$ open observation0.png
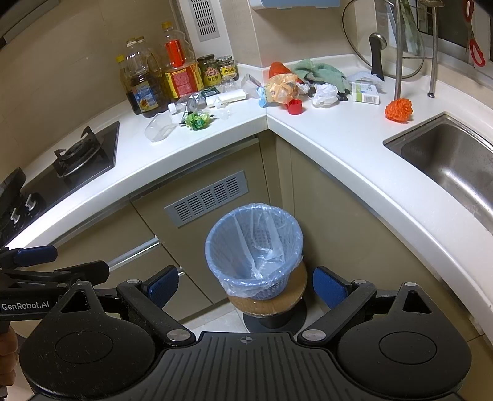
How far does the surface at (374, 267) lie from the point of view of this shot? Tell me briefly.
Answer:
About 395 millimetres from the camera.
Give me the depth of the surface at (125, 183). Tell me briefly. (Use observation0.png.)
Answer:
447 millimetres from the camera.
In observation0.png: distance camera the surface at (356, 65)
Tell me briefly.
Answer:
About 728 millimetres from the camera.
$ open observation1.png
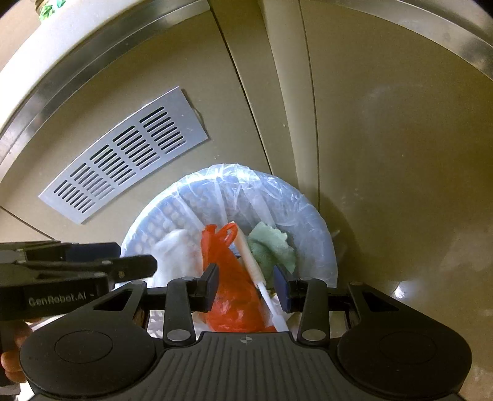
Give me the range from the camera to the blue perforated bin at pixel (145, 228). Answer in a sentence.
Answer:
It's about 273 millimetres away.
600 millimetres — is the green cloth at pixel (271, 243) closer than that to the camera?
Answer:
yes
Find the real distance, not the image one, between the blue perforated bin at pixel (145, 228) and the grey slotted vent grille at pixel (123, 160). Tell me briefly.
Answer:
~89 millimetres
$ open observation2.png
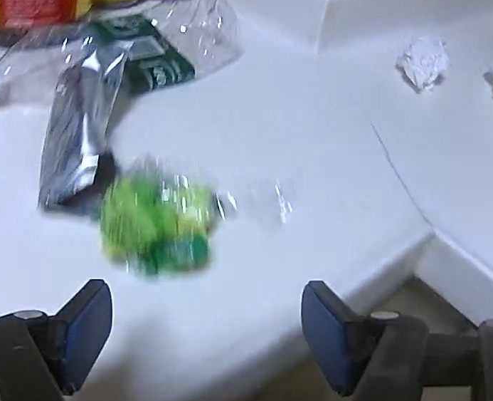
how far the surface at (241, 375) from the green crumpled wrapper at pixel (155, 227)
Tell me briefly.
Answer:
Somewhere around 76 millimetres.
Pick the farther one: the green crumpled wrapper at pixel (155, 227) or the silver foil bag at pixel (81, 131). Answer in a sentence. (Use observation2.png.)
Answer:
I think the silver foil bag.
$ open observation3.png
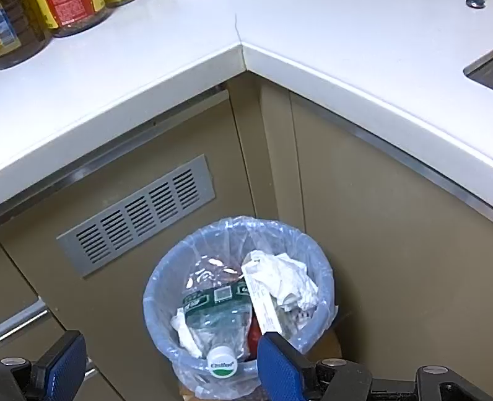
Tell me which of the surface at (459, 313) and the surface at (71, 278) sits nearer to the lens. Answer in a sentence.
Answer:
The nearer one is the surface at (459, 313).
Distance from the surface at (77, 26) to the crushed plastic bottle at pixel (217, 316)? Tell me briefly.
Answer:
Around 533 millimetres.
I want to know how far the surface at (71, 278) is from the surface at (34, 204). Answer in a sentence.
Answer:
I get 134 millimetres.
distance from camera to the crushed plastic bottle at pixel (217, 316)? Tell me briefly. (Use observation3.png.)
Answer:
Roughly 575 millimetres.
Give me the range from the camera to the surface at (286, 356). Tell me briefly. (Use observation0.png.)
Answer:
49 millimetres, roughly.
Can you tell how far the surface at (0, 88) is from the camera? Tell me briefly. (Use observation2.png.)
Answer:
Depth: 358 millimetres.
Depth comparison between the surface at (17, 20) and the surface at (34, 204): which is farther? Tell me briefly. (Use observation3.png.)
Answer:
Probably the surface at (17, 20).
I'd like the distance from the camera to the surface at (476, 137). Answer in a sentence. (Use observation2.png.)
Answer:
I'd say 404 millimetres.
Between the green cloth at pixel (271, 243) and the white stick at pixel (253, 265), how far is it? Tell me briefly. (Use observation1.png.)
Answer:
Best guess: 37 millimetres.
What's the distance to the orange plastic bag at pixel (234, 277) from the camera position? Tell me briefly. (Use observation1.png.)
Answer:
Roughly 260 millimetres.
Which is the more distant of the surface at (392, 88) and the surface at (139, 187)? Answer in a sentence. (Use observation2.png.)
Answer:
The surface at (392, 88) is the farther one.
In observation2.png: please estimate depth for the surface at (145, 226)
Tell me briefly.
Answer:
Approximately 232 millimetres.
